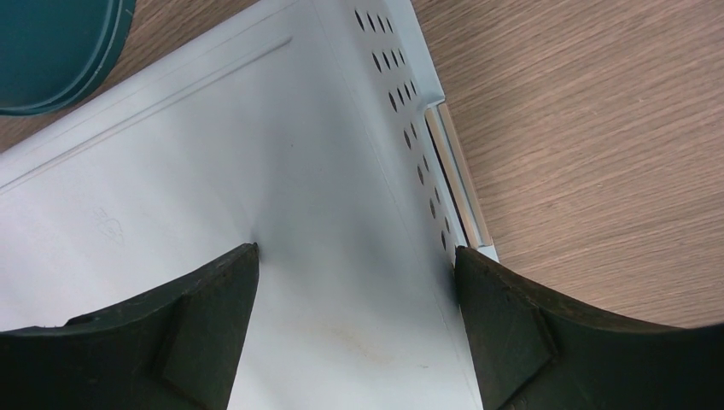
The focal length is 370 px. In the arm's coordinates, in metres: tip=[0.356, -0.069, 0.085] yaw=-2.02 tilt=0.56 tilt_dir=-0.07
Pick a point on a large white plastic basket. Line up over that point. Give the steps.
Large white plastic basket: at (257, 143)
Going straight down, the gripper lands at: (355, 251)
Error right in the picture ~ -0.031 m
Error up in the picture ~ 0.045 m
Picture right, in the arm's axes = (cos(yaw), sin(yaw)) = (cos(-2.02), sin(-2.02)) = (-0.434, -0.901)
Picture up, in the arm's axes = (-sin(yaw), cos(yaw)) = (0.901, -0.434)
Move = error right * picture right + error up * picture up = -0.031 * (-0.434, -0.901) + 0.045 * (0.901, -0.434) = (0.054, 0.008) m
Target = tip + move = (0.356, -0.069) + (0.054, 0.008) = (0.410, -0.061) m
Distance to move = sqrt(0.054**2 + 0.008**2) = 0.055 m
Already lined up (within 0.02 m)? 0.055 >= 0.02, so no
